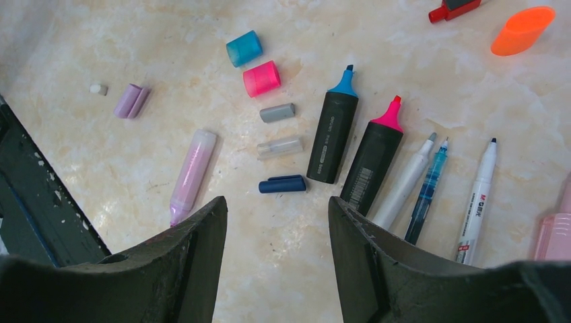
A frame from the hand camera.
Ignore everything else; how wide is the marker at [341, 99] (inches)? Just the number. 1.0
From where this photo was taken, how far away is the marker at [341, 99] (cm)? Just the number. 23.4
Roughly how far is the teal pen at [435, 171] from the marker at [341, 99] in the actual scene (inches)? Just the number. 3.5
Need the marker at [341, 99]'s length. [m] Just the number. 0.100
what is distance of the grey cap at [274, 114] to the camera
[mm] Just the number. 263
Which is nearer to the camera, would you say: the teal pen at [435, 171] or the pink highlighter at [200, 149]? teal pen
